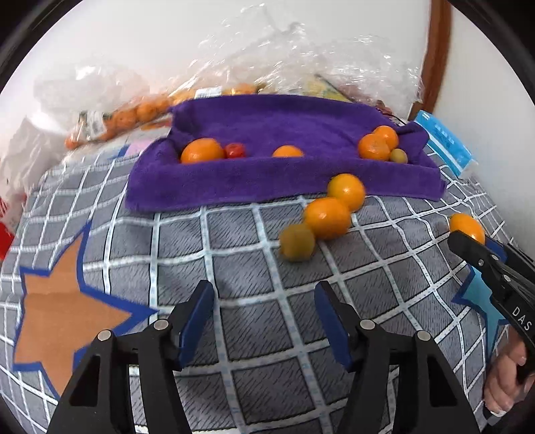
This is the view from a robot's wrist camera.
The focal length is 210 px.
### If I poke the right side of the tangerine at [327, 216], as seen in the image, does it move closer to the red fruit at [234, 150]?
yes

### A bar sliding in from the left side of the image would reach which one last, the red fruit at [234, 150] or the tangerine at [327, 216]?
the tangerine

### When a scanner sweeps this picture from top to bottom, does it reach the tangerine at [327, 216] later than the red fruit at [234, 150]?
yes

